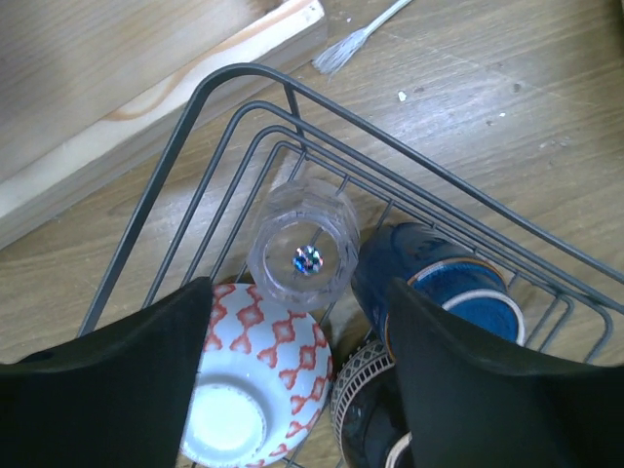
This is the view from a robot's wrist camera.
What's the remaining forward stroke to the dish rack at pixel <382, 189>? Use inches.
That'd be 4.1 inches.
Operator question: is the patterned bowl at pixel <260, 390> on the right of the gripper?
nope
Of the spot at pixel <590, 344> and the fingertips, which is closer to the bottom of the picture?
The spot at pixel <590, 344> is closer to the bottom edge than the fingertips.
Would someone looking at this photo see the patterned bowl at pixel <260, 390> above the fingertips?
Nope.
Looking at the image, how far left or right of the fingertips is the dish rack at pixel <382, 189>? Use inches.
2.0 inches to the right.
